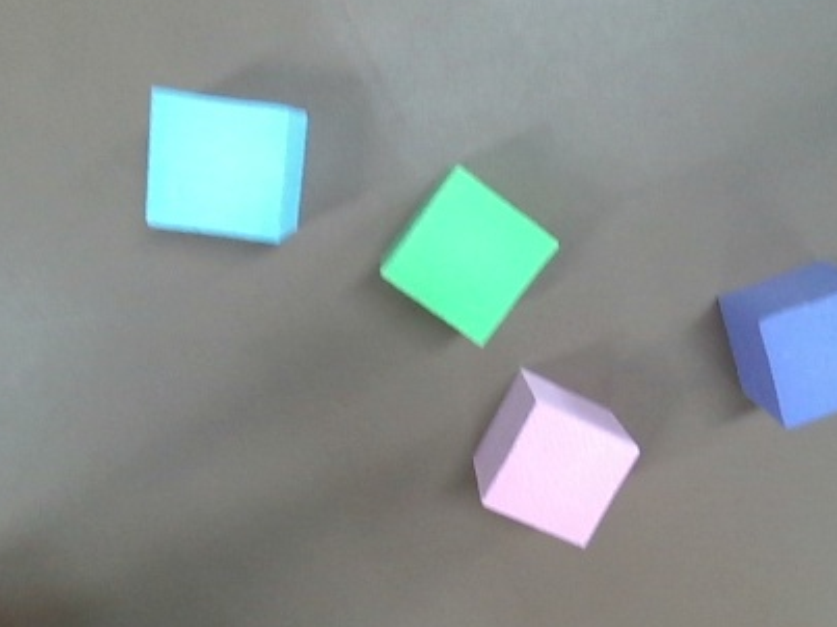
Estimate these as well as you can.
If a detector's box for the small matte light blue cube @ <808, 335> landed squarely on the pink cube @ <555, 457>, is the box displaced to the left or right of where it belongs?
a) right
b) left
b) left
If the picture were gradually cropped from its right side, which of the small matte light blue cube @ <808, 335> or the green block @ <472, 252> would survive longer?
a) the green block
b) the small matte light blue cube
a) the green block
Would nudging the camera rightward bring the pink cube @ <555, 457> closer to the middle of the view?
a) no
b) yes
b) yes
